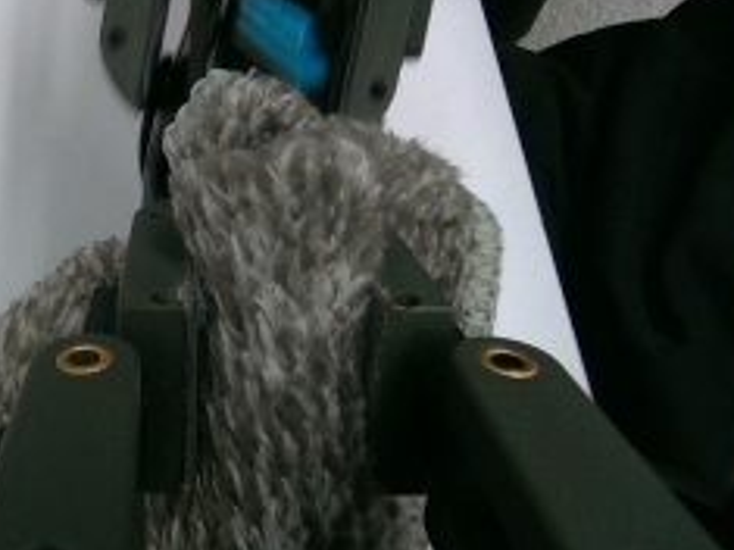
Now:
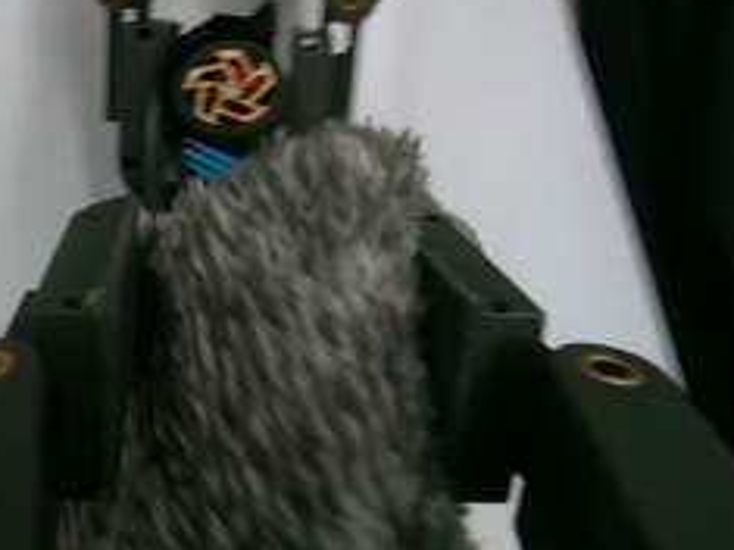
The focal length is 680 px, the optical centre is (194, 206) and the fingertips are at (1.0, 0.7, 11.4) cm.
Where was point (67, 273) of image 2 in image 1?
[146, 269]
